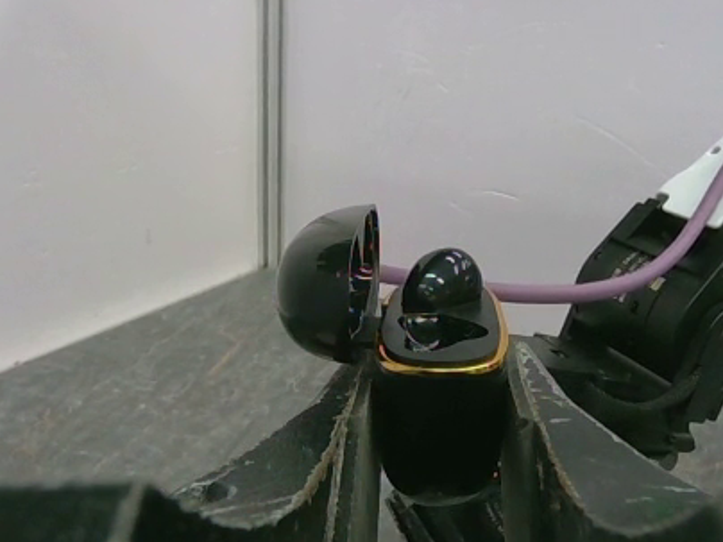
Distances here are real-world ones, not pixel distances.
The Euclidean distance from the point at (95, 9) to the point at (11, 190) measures twenty-one centimetres.
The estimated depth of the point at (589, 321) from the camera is thirty-two centimetres.
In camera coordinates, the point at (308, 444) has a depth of nine centimetres.
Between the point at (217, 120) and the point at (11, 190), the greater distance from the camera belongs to the point at (217, 120).
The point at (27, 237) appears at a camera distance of seventy-nine centimetres.
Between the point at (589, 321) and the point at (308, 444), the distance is twenty-six centimetres.
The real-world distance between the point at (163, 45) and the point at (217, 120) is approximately thirteen centimetres.
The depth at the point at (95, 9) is seventy-nine centimetres.
